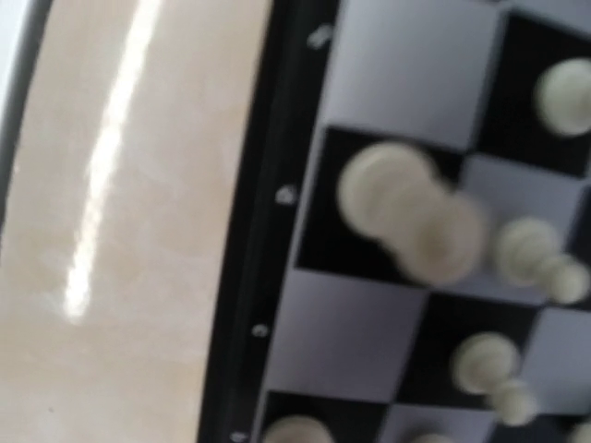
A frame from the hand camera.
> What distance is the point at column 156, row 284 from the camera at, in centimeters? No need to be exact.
12
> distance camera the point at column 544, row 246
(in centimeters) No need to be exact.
9
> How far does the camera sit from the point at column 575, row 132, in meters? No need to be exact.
0.09
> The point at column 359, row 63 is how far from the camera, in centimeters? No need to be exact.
9
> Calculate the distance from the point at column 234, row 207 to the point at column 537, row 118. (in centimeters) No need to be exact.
7
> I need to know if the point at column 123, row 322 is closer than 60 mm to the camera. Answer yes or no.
no
